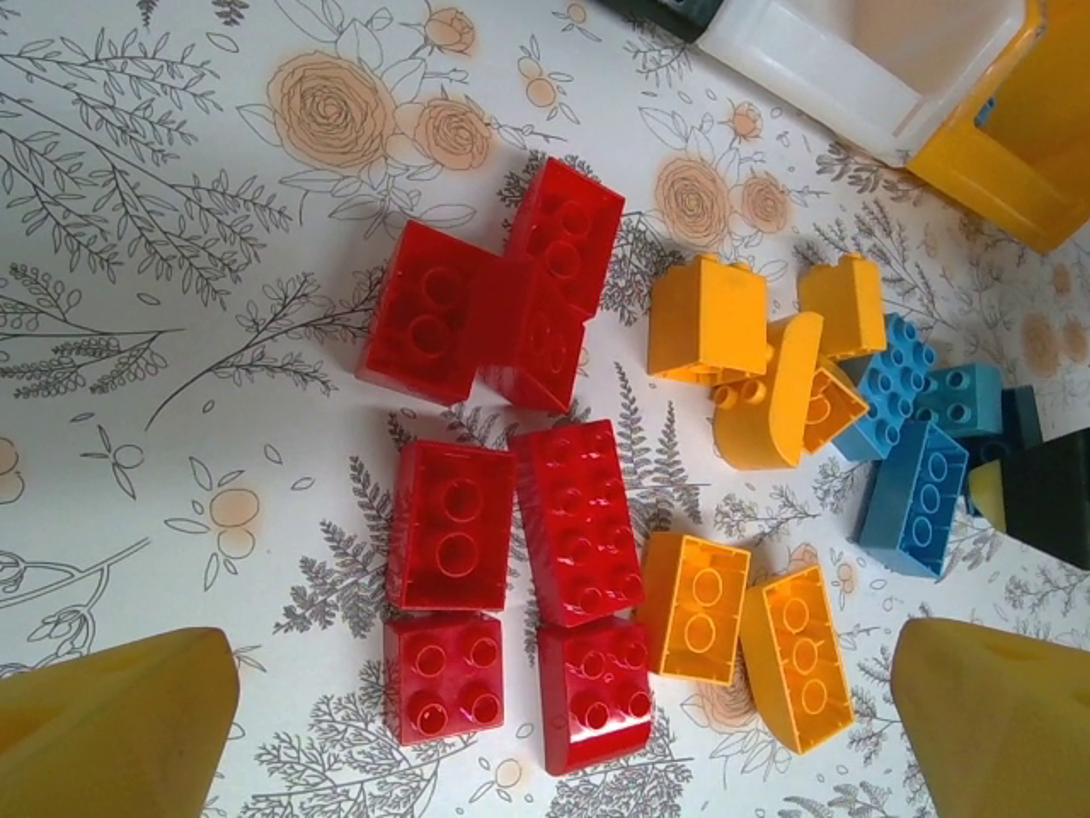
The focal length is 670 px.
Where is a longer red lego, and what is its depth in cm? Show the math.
Location: (573, 503)
Opposite edges: (559, 429), (595, 618)
Span in the image = sqrt((595 - 559)**2 + (618 - 429)**2) = 192 px
Physical span ~ 6.1 cm
Depth = focal length * physical span / span in the image = 670 * 6.1 / 192 = 21.3 cm
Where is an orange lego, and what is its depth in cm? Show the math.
Location: (694, 578)
Opposite edges: (679, 677), (699, 539)
Span in the image = sqrt((699 - 679)**2 + (677 - 539)**2) = 139 px
Physical span ~ 4.7 cm
Depth = focal length * physical span / span in the image = 670 * 4.7 / 139 = 22.7 cm
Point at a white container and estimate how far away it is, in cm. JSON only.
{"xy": [883, 94], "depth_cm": 28.2}
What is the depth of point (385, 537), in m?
0.207
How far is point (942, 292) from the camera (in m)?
0.354
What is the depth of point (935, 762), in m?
0.085
